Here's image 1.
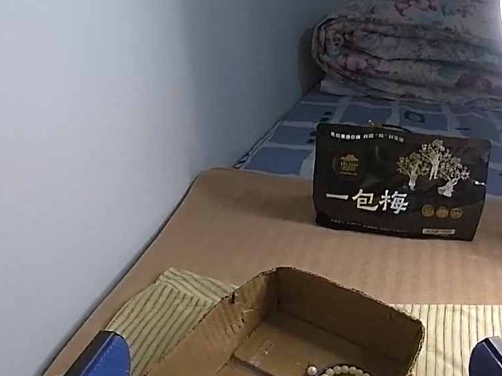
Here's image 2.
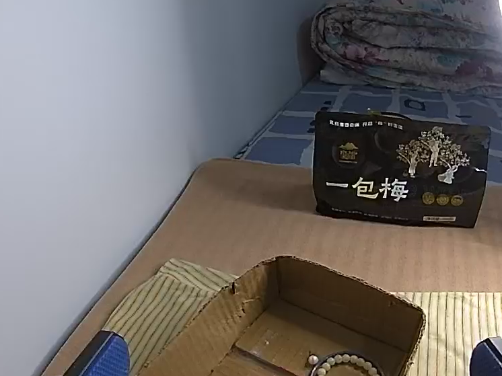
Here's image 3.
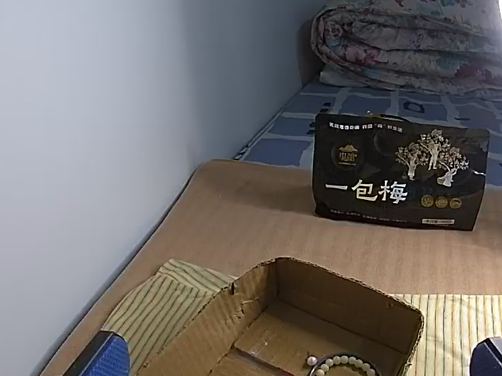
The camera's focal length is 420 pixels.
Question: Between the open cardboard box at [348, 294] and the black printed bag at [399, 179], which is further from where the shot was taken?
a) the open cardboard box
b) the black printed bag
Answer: b

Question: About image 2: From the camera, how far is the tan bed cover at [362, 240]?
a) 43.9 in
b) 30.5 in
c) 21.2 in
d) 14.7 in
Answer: c

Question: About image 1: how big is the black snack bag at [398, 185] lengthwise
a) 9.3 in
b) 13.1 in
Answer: a

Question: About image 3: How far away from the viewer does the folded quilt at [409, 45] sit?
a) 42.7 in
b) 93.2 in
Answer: a

